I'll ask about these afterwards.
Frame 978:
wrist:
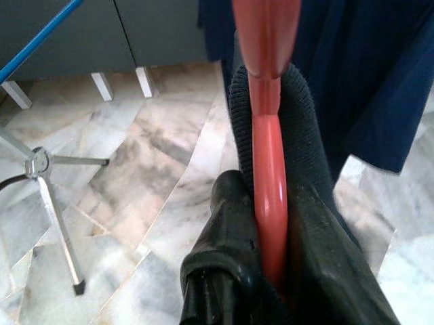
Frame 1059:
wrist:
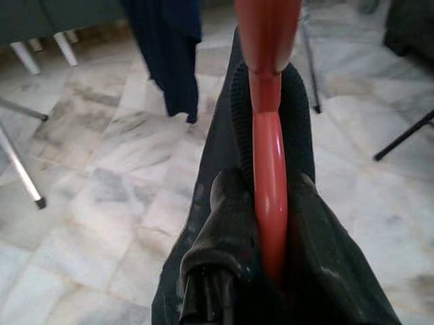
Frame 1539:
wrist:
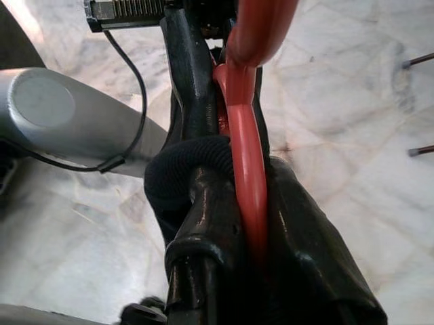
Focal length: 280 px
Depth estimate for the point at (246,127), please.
0.071m.
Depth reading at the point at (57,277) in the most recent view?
0.829m.
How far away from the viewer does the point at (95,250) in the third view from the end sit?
0.843m.
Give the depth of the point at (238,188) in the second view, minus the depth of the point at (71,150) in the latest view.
-0.228m.
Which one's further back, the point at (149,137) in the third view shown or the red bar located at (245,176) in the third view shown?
The point at (149,137) in the third view shown.
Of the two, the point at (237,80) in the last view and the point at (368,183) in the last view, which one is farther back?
The point at (368,183) in the last view.
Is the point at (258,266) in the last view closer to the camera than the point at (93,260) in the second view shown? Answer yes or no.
Yes.
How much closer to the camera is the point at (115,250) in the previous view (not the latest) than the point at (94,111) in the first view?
0.449m.
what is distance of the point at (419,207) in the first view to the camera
0.841m.
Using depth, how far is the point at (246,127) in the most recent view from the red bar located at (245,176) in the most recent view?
0.013m.
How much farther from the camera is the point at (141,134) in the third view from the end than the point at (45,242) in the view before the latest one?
0.296m.
